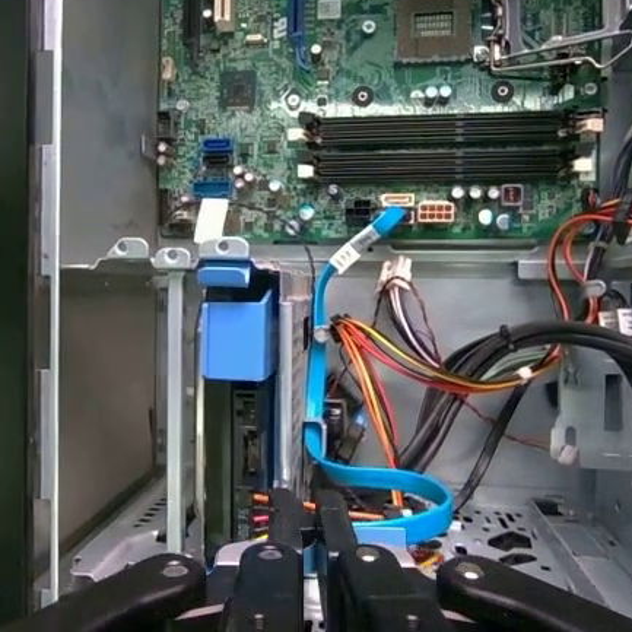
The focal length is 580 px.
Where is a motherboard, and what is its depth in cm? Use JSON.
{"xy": [351, 73], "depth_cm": 32.4}
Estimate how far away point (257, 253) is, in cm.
33.8
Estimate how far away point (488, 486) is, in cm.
32.5
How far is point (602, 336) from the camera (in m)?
0.236
